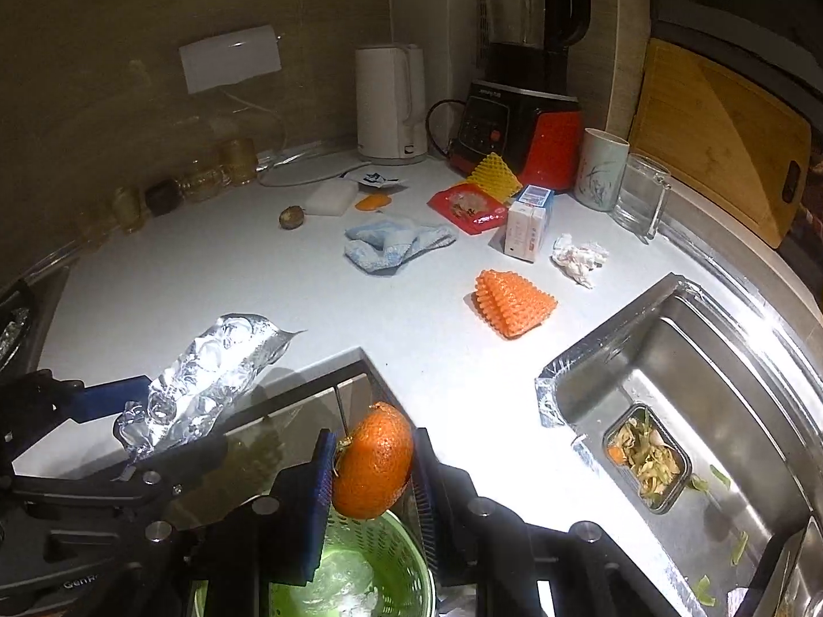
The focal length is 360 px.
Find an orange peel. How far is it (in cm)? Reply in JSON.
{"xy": [373, 462], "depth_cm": 10.7}
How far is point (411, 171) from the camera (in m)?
0.61
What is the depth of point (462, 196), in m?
0.48
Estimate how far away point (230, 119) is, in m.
0.57
